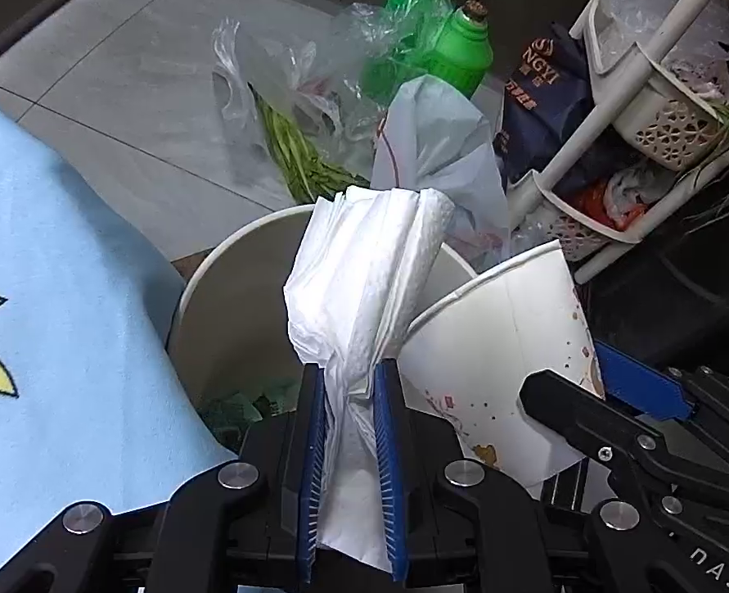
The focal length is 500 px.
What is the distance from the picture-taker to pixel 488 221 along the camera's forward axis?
80.2 centimetres

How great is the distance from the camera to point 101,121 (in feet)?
2.70

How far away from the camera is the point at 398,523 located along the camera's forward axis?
0.07 m

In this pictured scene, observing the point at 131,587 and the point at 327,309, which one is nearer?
the point at 131,587

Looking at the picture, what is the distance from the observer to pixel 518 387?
0.17 meters

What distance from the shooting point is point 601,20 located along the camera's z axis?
0.67 metres

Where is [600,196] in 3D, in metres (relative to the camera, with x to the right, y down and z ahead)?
(0.415, -0.168, 0.802)

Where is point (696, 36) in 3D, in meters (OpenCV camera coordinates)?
(0.498, -0.371, 0.550)

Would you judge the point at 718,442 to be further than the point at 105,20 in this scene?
No

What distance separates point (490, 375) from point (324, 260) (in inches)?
3.09

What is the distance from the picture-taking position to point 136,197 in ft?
2.57

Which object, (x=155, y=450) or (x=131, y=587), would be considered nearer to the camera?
(x=131, y=587)

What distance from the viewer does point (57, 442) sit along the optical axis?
118 millimetres

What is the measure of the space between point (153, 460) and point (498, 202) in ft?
2.40

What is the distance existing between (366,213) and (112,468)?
10.3 centimetres

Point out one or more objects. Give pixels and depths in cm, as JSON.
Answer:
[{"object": "white bin", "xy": [231, 300], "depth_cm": 30.9}, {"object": "white tissue", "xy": [362, 273], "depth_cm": 13.4}]

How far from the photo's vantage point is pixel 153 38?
949 millimetres

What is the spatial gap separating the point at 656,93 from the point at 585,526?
65.8 centimetres
